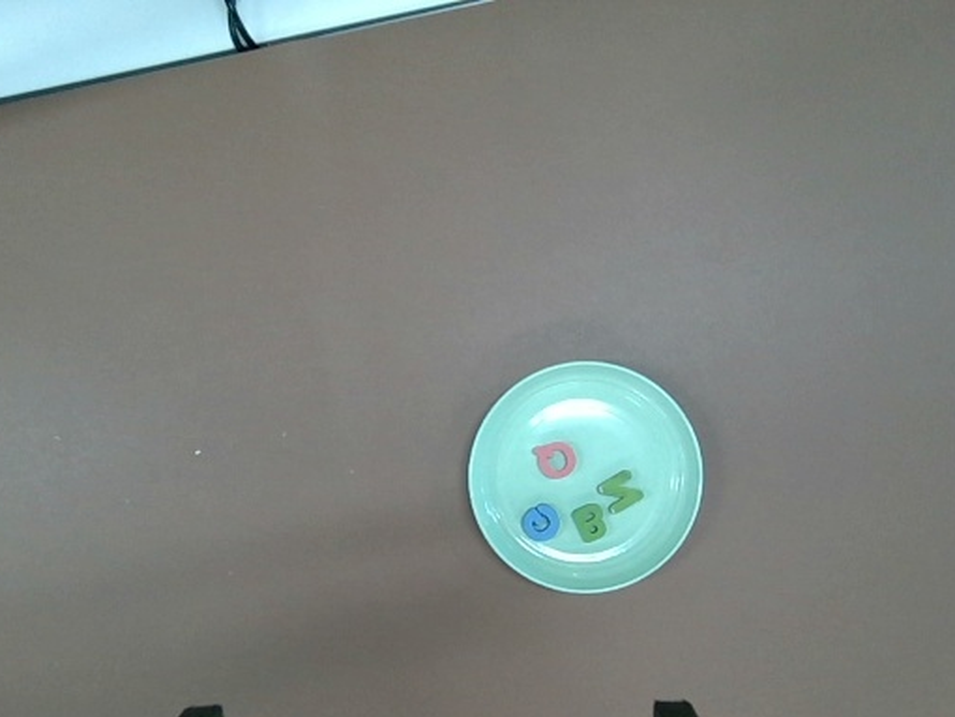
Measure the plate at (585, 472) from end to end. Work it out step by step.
Actual span ~ 19.7 cm
Edges: (469, 477), (701, 477)
Span in pixels = 701 - 469 = 232 px
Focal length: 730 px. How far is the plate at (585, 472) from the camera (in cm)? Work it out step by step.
Distance from the camera = focal length * actual span / span in pixels = 730 * 19.7 / 232 = 62.0 cm
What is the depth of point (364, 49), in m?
0.626
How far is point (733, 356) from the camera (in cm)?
62.4
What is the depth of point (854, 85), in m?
0.605
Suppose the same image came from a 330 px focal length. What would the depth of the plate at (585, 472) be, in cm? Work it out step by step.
Distance from the camera = focal length * actual span / span in pixels = 330 * 19.7 / 232 = 28.0 cm
